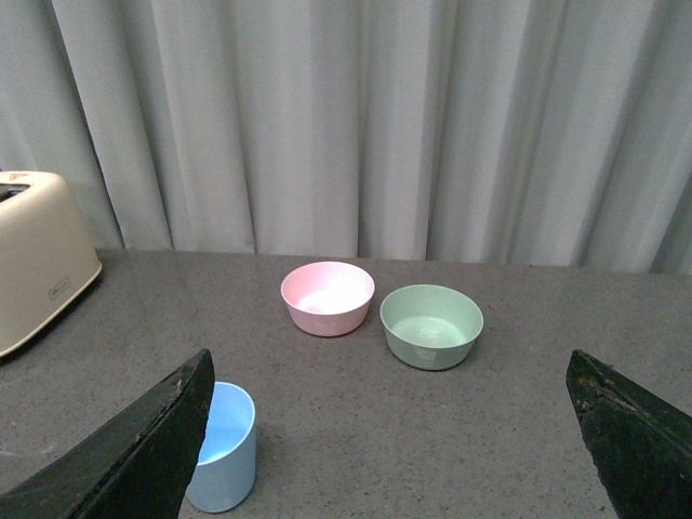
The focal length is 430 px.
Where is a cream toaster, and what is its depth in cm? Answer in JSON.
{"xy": [49, 260], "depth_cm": 54.1}
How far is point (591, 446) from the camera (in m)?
0.090
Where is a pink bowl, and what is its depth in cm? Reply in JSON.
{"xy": [328, 294], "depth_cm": 60.8}
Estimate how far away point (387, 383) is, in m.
0.469
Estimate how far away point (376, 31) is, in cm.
56.1
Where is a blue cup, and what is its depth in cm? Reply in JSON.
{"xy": [222, 481], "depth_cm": 32.1}
